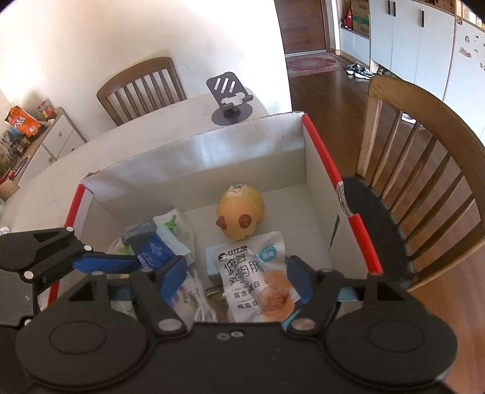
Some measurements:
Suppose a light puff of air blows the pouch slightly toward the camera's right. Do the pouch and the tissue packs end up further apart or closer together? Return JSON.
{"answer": "further apart"}
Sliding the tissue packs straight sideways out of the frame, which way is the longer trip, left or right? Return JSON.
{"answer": "right"}
